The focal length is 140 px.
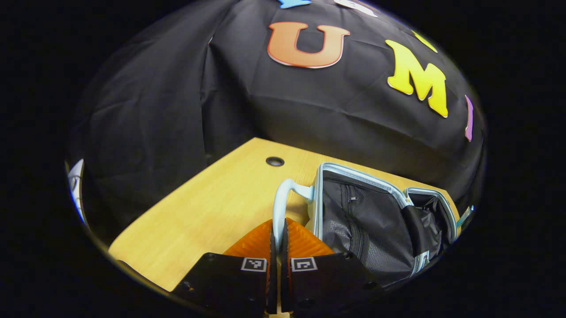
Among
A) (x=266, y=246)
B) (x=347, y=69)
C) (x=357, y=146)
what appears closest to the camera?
(x=266, y=246)

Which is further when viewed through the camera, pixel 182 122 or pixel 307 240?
pixel 182 122

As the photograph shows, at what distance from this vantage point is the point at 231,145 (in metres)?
0.542

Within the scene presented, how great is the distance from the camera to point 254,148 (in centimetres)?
45.3

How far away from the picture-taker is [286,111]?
1.428ft

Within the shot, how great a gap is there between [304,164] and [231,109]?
0.352m

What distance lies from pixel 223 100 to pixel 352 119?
460mm

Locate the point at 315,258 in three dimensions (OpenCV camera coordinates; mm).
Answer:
(20, 66, 62)

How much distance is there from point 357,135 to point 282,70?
0.343 meters

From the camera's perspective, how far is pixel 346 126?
0.398 m

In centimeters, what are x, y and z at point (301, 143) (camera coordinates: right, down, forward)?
(6.6, -6.5, 48.0)

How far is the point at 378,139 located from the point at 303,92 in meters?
0.299

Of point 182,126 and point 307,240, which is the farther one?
point 182,126

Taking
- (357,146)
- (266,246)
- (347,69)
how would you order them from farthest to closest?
(357,146) > (347,69) > (266,246)

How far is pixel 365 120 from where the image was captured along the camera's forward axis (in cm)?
36.6

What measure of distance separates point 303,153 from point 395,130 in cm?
33.5

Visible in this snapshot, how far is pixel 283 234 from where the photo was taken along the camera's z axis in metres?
0.103

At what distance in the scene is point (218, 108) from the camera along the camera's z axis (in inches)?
18.39

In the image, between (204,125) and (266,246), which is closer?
(266,246)

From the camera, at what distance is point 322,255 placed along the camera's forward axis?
2.50 inches

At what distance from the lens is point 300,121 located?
1.442 ft

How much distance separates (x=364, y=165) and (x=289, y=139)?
29.4 cm

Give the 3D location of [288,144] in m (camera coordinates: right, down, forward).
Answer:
(0.020, -0.065, 0.497)
